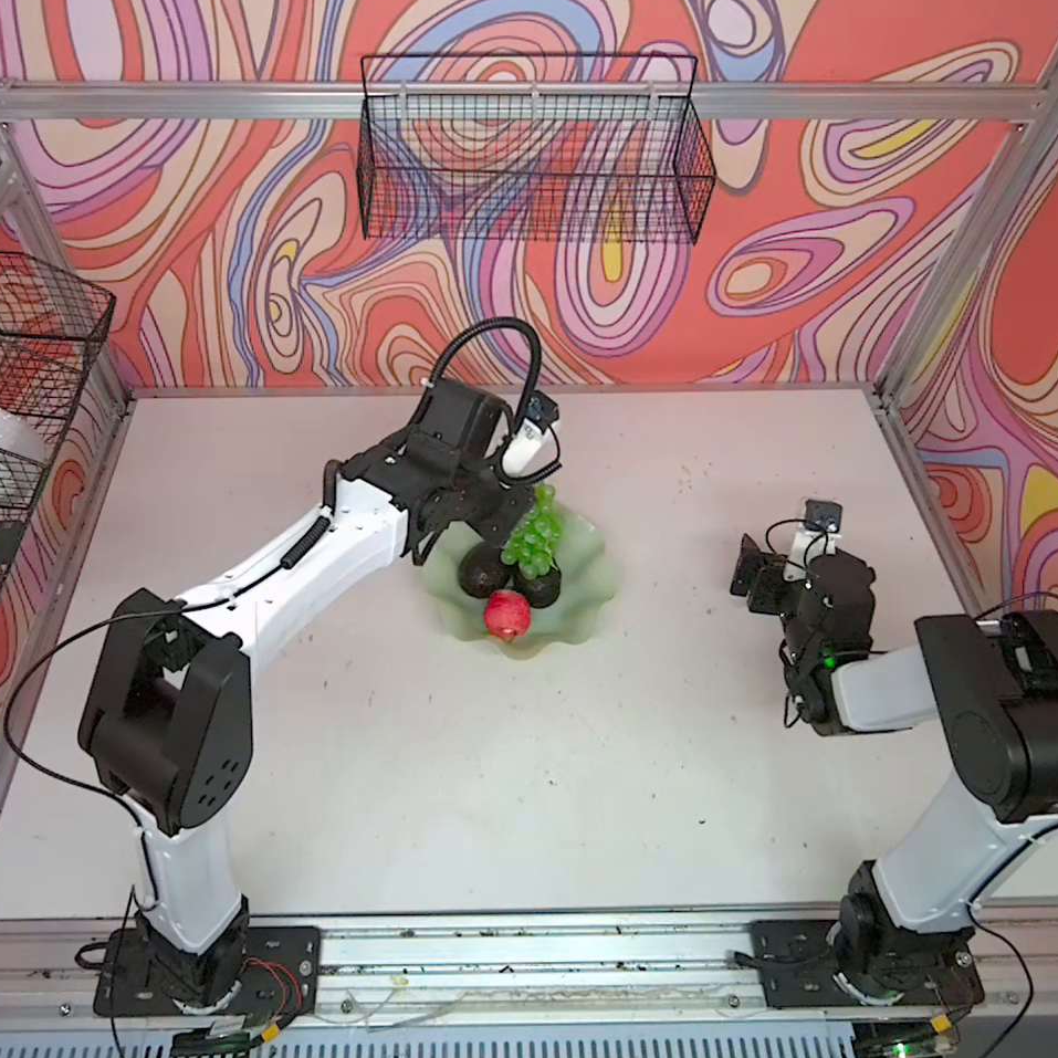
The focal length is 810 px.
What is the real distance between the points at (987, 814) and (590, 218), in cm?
79.8
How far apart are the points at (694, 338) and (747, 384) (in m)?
0.133
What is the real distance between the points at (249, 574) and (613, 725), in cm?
53.0
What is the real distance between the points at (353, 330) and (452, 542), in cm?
38.0
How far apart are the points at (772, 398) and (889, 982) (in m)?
0.812
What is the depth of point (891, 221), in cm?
107.8
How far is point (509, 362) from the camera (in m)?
1.249
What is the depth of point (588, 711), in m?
0.920
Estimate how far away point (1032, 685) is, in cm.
56.0
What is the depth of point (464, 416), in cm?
67.7
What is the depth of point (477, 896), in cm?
79.6
